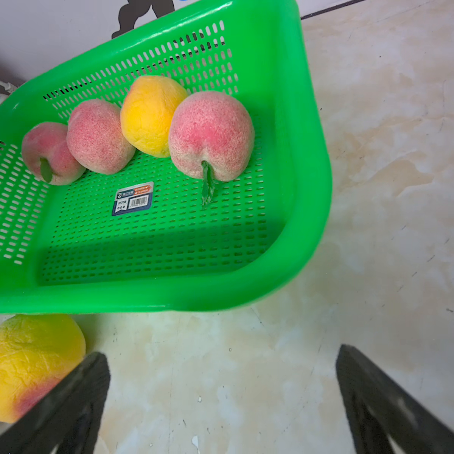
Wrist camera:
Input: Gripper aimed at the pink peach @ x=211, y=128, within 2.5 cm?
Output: No
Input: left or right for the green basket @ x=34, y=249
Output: Left
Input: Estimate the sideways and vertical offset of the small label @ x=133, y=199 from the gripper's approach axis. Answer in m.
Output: 0.109 m to the left / 0.027 m down
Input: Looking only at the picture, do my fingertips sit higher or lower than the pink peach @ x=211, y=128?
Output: Lower
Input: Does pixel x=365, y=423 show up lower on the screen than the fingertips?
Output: Yes
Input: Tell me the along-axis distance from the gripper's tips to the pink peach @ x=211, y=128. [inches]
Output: ~6.3 in
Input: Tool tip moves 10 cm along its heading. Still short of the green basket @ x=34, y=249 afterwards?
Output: Yes
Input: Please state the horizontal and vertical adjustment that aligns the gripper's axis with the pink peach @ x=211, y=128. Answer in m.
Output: 0.011 m to the left / 0.057 m up
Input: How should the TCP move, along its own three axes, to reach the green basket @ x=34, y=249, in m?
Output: 0.239 m to the left / 0.087 m down / 0.207 m forward
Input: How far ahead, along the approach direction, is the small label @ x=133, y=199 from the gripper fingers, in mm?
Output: ~219 mm
